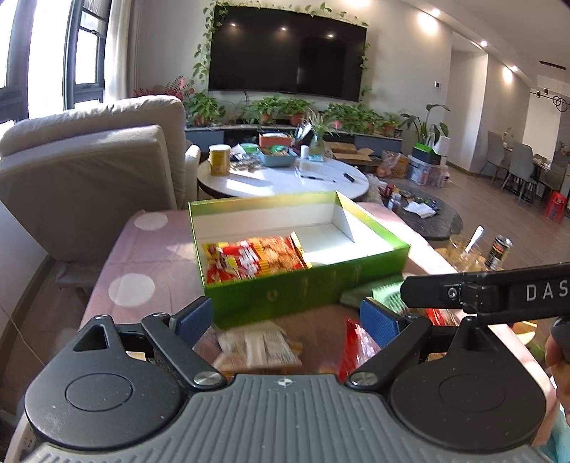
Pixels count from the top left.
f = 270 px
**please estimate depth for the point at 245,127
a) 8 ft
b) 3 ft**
a) 8 ft

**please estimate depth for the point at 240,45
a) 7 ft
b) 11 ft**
a) 7 ft

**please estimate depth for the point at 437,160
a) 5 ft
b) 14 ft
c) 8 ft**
c) 8 ft

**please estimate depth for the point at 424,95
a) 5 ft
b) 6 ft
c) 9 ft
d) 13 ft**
c) 9 ft

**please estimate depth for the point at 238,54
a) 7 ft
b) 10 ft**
a) 7 ft

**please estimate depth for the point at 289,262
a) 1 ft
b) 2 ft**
a) 1 ft

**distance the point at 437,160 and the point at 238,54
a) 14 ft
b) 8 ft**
b) 8 ft

